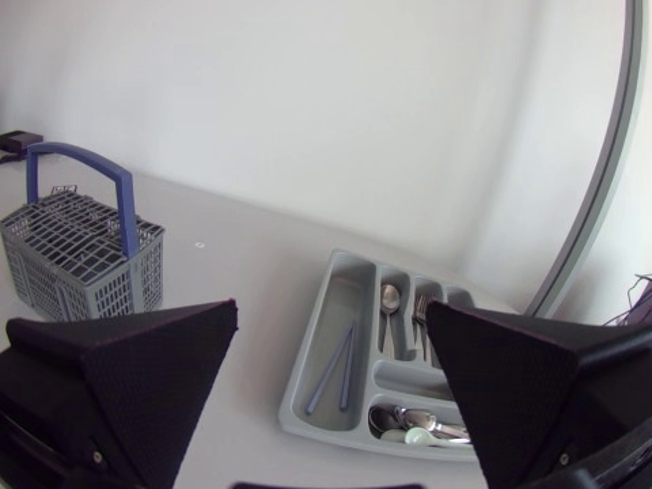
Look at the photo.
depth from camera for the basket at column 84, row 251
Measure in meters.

0.258 m

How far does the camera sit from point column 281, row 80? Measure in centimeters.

67.8 cm

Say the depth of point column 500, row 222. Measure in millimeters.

775 mm

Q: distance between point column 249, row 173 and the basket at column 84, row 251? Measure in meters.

0.567 m

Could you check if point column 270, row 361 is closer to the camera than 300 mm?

no

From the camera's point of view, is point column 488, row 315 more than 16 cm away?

no

